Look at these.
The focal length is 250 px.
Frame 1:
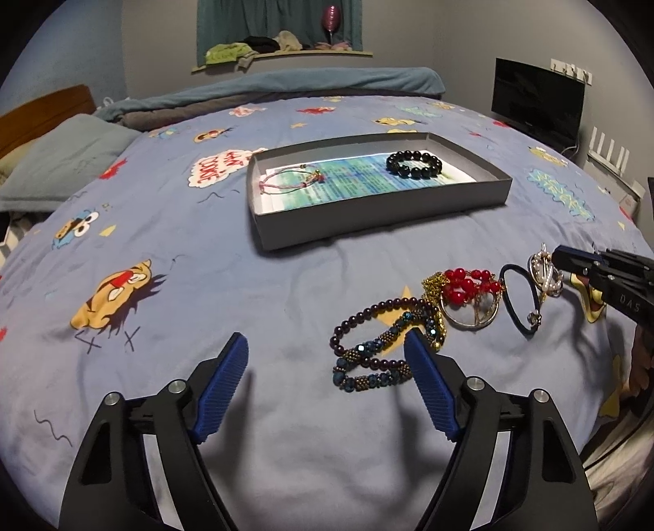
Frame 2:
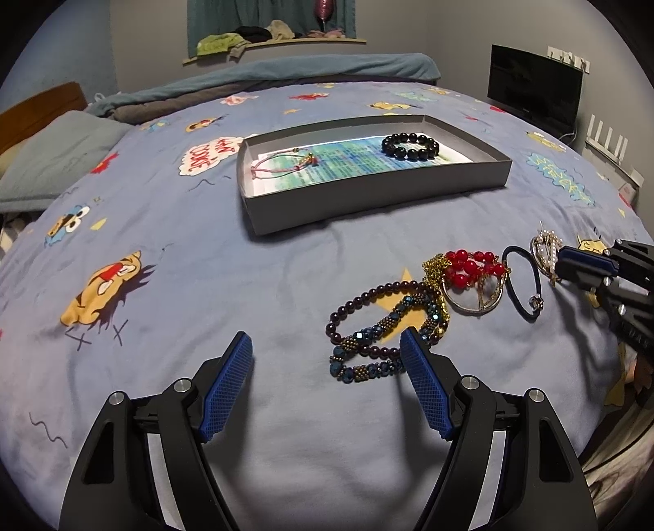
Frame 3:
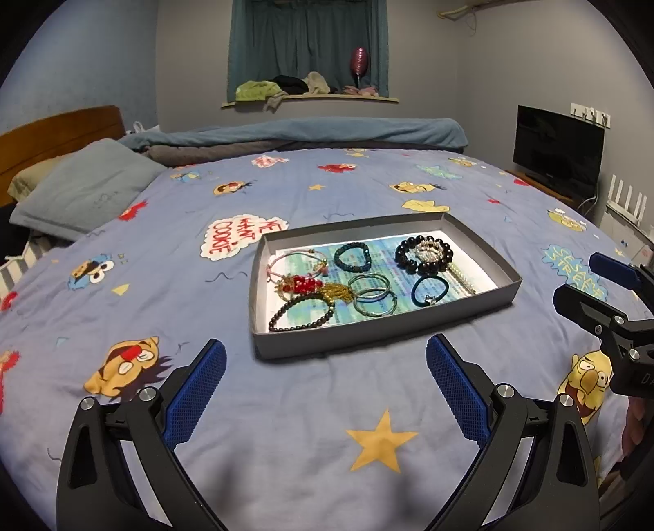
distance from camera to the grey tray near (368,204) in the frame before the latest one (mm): 207
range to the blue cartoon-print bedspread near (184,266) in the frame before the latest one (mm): 180
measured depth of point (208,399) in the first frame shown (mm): 66
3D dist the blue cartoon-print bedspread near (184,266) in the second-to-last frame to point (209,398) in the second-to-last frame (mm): 143
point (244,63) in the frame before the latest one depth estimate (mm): 836
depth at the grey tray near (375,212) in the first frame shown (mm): 211
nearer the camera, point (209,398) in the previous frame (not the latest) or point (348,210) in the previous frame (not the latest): point (209,398) in the previous frame (not the latest)
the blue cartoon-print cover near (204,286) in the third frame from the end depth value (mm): 183
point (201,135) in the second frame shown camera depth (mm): 454
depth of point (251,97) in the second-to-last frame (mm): 746
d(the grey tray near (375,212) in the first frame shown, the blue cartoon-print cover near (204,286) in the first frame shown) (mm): 154
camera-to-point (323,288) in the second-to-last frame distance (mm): 159
